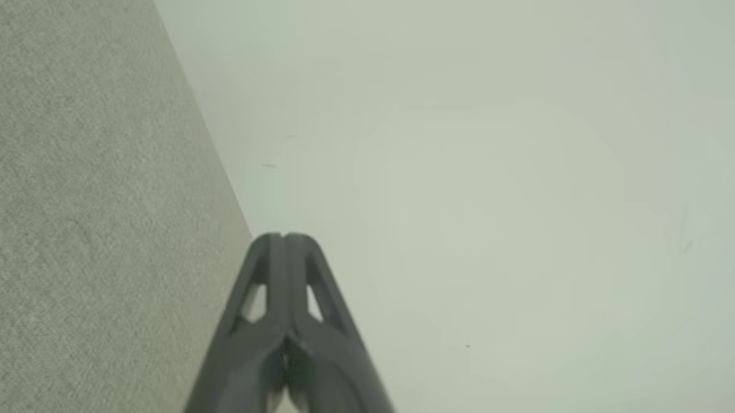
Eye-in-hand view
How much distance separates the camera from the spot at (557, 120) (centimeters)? Around 58.4 centimeters.
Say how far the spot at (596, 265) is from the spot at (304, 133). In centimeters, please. Around 35.5 centimeters.
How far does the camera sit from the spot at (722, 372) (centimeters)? Around 73.7 centimeters.
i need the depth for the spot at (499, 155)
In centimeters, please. Around 60.0 centimeters.
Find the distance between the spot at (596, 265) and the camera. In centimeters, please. Around 65.5 centimeters.
